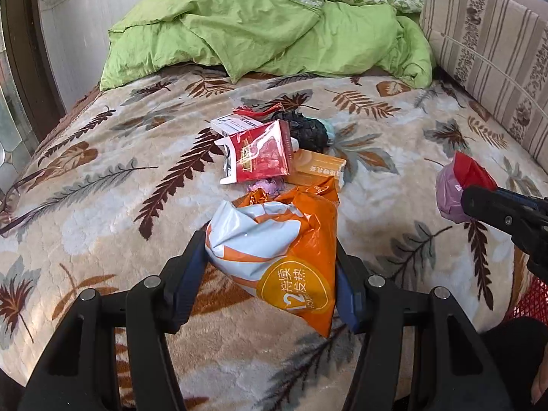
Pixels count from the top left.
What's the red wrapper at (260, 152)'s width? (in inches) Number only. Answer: 2.1
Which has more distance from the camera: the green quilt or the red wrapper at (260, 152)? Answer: green quilt
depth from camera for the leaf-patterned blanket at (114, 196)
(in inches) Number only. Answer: 10.0
